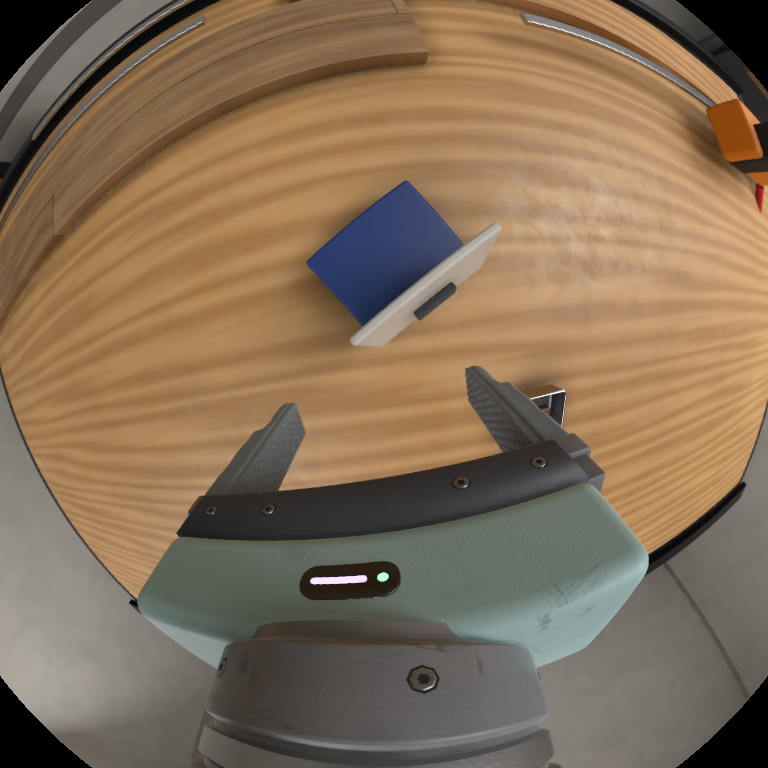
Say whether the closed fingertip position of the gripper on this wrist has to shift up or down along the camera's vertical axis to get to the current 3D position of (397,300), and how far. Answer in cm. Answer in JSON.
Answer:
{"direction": "up", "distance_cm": 7.1}

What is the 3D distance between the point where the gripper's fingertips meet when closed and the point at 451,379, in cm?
23.6

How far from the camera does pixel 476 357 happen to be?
389 millimetres

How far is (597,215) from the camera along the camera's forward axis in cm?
31.1

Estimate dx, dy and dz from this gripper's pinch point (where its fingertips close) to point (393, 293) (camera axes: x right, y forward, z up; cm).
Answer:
(1.2, 12.4, 11.1)

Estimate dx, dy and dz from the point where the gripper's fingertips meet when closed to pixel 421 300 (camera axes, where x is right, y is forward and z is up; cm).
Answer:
(3.2, 4.5, 8.0)

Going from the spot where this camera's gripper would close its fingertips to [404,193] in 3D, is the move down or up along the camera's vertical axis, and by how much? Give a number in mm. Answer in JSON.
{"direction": "up", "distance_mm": 221}

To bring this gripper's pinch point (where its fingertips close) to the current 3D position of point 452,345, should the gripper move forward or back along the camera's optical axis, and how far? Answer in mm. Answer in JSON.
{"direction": "forward", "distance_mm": 199}

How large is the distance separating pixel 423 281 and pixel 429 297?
50 millimetres

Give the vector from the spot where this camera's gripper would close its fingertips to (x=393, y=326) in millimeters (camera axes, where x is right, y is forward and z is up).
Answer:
(10, 65, 62)

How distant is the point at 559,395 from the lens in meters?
0.378

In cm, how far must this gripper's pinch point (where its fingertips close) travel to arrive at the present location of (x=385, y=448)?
26.6

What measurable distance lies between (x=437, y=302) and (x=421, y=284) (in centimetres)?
5.0

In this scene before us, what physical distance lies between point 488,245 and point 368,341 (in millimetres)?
126

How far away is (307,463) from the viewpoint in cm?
44.7

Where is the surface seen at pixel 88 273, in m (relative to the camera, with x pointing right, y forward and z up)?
(-0.580, 0.327, 0.217)

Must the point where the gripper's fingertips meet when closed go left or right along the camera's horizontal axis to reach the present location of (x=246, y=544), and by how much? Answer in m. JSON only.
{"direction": "left", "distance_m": 0.031}

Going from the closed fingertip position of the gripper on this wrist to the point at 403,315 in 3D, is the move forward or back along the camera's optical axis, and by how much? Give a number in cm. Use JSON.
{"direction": "forward", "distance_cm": 5.0}

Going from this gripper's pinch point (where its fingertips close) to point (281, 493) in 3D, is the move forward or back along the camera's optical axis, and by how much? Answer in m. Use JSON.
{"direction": "back", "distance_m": 0.110}

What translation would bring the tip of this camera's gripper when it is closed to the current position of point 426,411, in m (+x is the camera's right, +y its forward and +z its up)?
(0.063, 0.231, -0.028)
